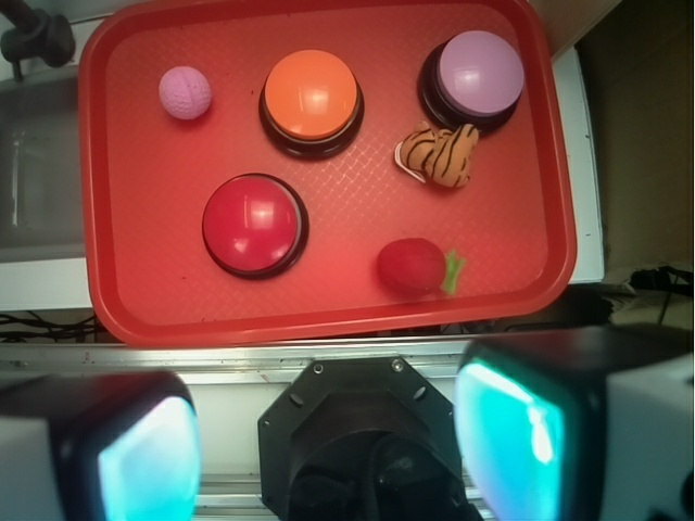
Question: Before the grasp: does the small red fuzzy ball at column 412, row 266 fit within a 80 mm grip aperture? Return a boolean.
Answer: True

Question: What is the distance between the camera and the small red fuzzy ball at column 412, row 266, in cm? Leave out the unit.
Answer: 26.3

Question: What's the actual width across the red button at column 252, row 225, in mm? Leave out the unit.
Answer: 82

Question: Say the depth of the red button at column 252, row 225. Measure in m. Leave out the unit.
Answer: 0.271

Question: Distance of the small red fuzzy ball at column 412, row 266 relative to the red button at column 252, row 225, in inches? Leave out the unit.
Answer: 4.8

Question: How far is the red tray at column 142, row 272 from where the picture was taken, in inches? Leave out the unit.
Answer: 11.9

